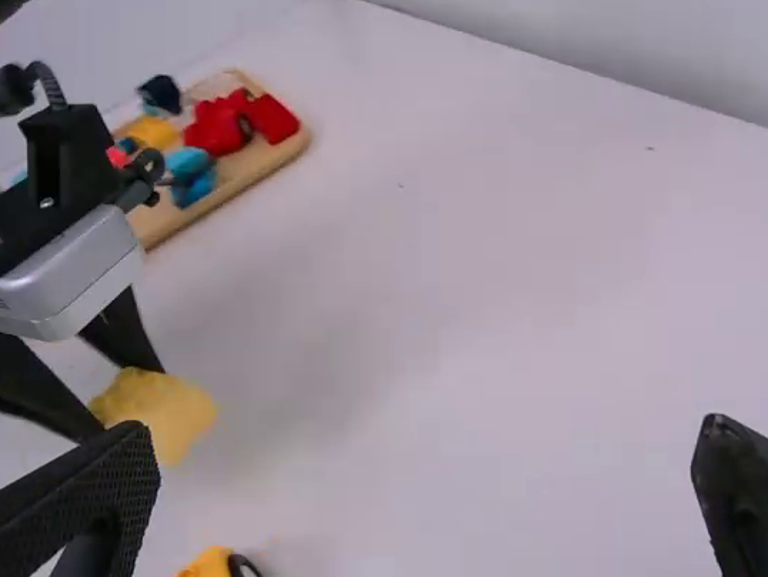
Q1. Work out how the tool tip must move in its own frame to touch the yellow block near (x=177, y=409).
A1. left 4.2 in; down 3.9 in; forward 4.7 in

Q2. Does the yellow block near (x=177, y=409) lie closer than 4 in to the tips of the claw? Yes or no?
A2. no

